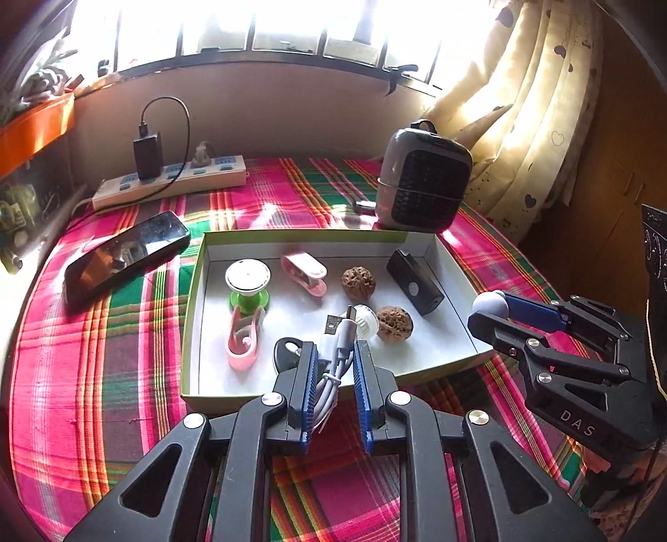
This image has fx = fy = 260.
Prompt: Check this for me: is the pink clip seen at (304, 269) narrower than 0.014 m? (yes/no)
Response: no

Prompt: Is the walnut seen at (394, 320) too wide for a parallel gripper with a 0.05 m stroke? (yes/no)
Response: no

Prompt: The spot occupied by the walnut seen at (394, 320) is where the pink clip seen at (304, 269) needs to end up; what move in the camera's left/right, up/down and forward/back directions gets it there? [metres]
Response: right 0.070 m, down 0.039 m, back 0.021 m

